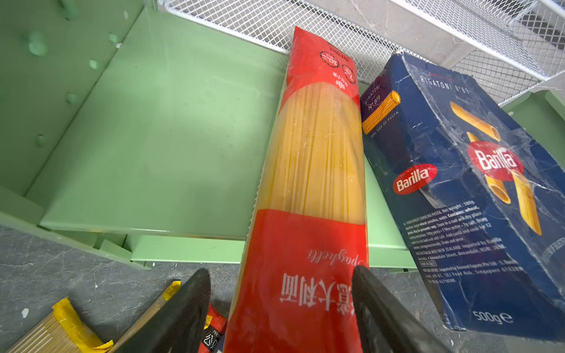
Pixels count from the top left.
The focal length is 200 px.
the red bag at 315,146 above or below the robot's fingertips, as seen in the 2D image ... above
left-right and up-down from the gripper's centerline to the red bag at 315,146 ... right 0.9 in / up 1.6 in
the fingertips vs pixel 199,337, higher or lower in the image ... higher
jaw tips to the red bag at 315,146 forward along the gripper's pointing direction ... 2.5 in
